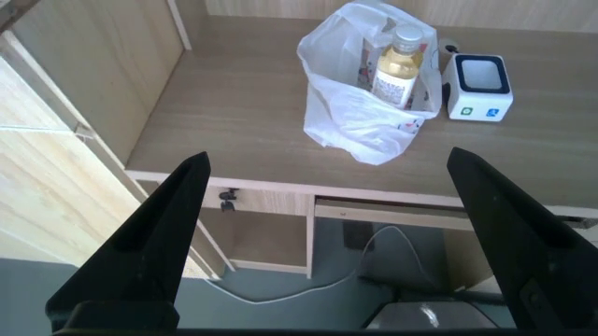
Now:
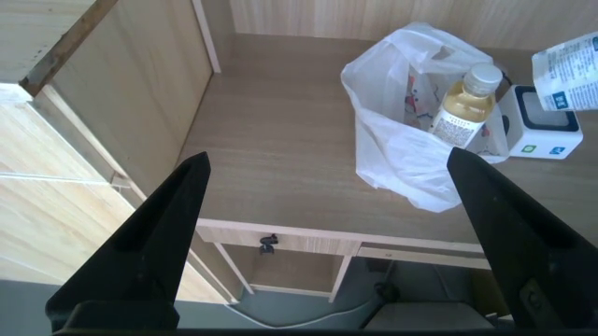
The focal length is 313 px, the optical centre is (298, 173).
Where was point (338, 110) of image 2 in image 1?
[298, 81]
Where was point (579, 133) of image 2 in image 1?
[510, 94]
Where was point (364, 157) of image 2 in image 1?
[312, 117]
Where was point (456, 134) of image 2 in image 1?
[391, 92]
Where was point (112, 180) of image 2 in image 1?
[76, 130]
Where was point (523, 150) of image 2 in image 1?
[462, 113]
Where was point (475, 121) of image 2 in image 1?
[404, 78]
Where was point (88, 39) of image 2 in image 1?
out of view
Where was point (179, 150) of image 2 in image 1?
[148, 115]
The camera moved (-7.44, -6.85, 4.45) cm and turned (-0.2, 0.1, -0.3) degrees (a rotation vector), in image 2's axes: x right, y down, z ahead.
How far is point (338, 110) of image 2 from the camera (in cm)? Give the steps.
In image 1: (298, 81)
Lens distortion: small
Without the rotation = (298, 81) rotated by (0.2, -0.1, 0.3) degrees = (298, 80)
Disparity in x = 298 - 338 = -40 px
Pixels from centre = 298 - 298 = 0 px
Depth = (focal length * move right - pixels from centre * move ahead) / disparity = (313 * (-7.44) - 0 * 4.45) / (-40) = (-2328.72 - 0) / (-40) = -2328.72 / (-40) = 58.2 cm
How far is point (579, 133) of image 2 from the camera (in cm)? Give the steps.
In image 1: (510, 94)
Lens distortion: small
Without the rotation = (510, 94) rotated by (0.2, -0.1, 0.3) degrees = (510, 94)
Disparity in x = 510 - 579 = -69 px
Pixels from centre = 510 - 298 = 212 px
Depth = (focal length * move right - pixels from centre * move ahead) / disparity = (313 * (-7.44) - 212 * 4.45) / (-69) = (-2328.72 - 943.4) / (-69) = -3272.12 / (-69) = 47.4 cm
